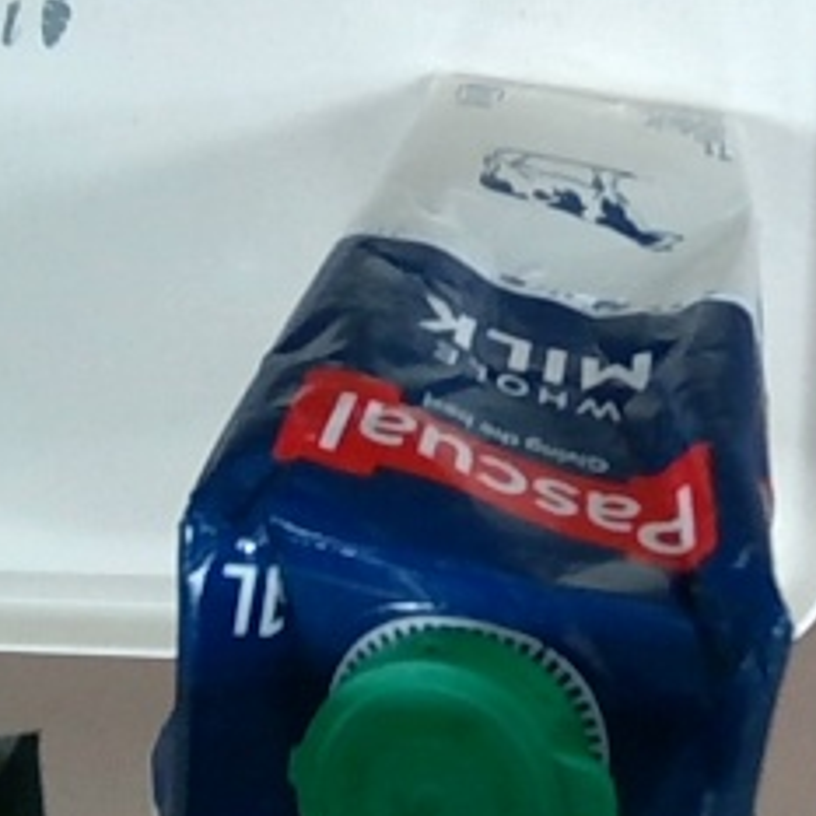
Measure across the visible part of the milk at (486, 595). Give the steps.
Actual size: about 6.8 cm
Edges: (188, 556), (789, 635)
Size in pixels = sqrt((789 - 188)^2 + (635 - 556)^2) = 606 px
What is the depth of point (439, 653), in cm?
14.0
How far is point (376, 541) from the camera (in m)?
0.15
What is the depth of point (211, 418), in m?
0.35
